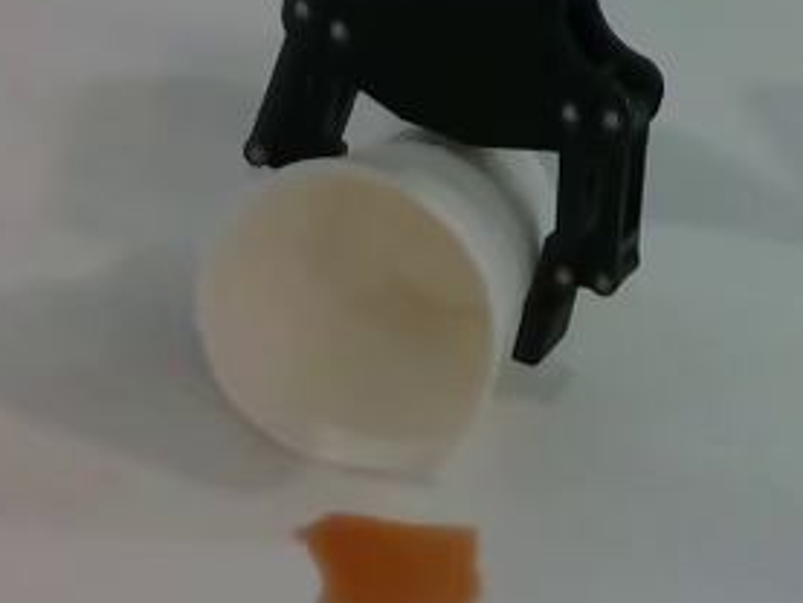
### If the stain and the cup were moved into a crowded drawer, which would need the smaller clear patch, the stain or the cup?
the stain

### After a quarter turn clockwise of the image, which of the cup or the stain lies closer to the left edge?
the stain

